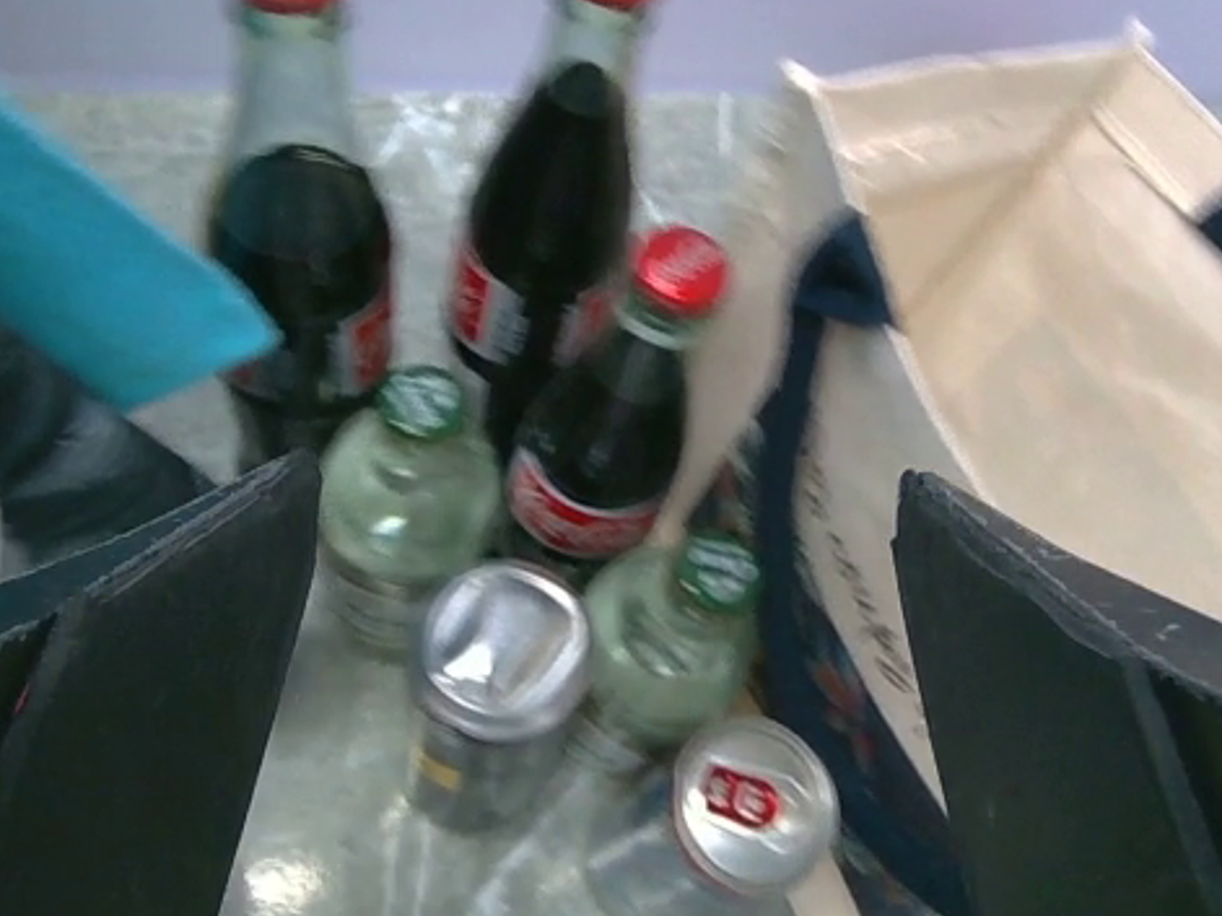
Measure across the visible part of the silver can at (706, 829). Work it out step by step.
Physical size: about 4.6 cm
Edge pixels: (659, 772), (761, 896)
Apparent size = sqrt((761 - 659)^2 + (896 - 772)^2) = 161 px
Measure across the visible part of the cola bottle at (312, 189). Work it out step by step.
Physical size: about 4.6 cm
Edge pixels: (213, 201), (373, 182)
Apparent size = sqrt((373 - 213)^2 + (201 - 182)^2) = 161 px
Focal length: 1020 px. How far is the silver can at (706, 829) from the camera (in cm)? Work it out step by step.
Depth = focal length * physical size / apparent size = 1020 * 4.6 / 161 = 29.1 cm
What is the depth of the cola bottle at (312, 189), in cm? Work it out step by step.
Depth = focal length * physical size / apparent size = 1020 * 4.6 / 161 = 29.1 cm
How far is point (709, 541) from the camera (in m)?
0.31
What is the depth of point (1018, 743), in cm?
9.8
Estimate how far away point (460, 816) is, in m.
0.38
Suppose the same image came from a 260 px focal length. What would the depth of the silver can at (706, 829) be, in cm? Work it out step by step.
Depth = focal length * physical size / apparent size = 260 * 4.6 / 161 = 7.4 cm
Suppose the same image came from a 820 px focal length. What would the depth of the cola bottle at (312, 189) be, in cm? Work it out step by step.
Depth = focal length * physical size / apparent size = 820 * 4.6 / 161 = 23.4 cm
